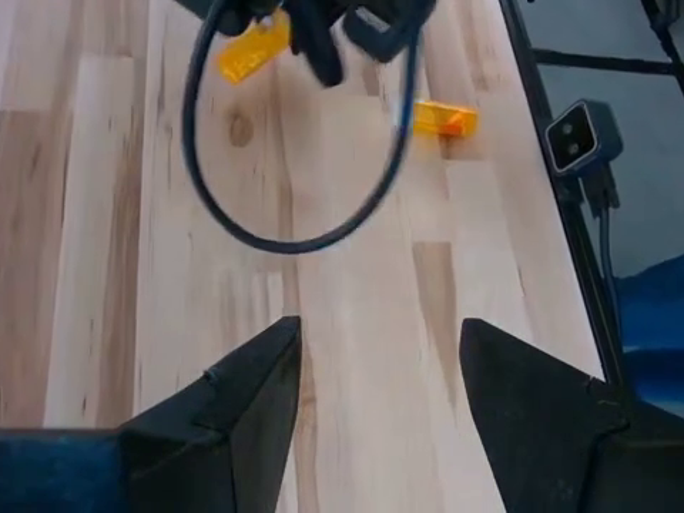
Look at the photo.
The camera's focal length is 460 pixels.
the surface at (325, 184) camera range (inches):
13.1
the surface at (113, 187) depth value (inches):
11.7
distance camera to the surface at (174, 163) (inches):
12.3
